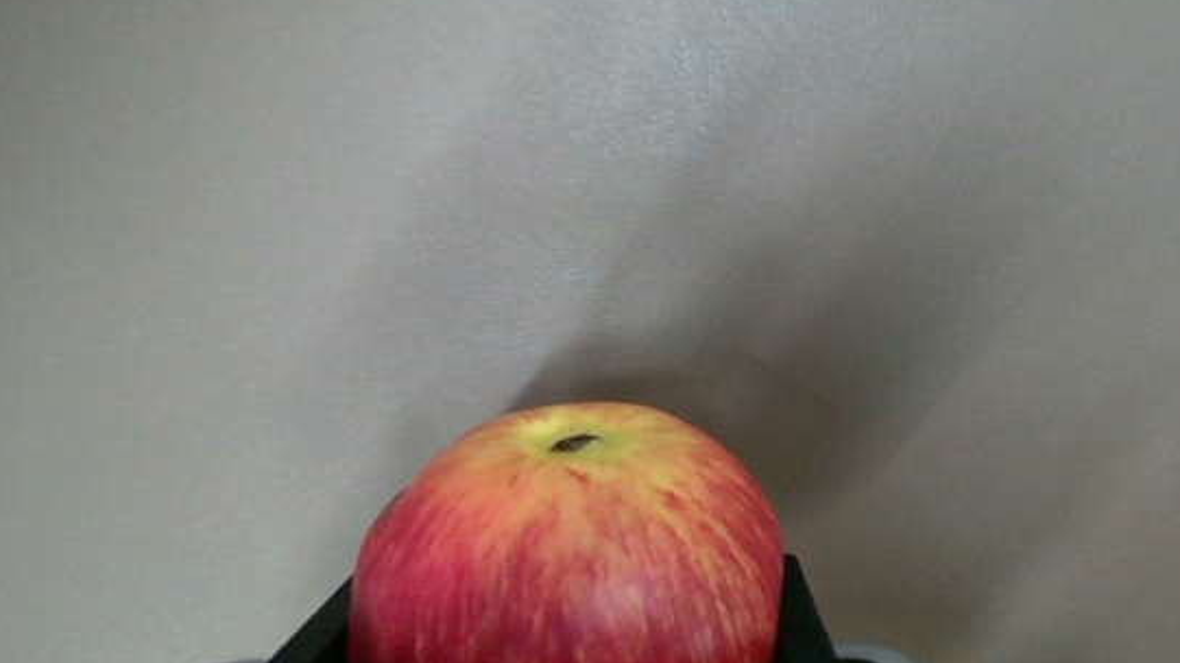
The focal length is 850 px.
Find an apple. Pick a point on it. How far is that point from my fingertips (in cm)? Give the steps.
Where the fingertips would meet: pixel (575, 595), depth: about 16.4 cm
Apple: pixel (566, 594), depth: about 11.1 cm
Forward = object depth - fingertip depth = 11.1 - 16.4 = -5.3 cm
Right of the fingertips: about 0.2 cm
Down from the fingertips: about -2.0 cm
Straight-line distance = sqrt(forward^2 + right^2 + down^2) = sqrt((-5.3)^2 + 0.2^2 + (-2.0)^2) = 5.7 cm
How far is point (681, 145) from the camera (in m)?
0.18
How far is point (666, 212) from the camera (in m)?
0.19
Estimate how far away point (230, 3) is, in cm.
18.5
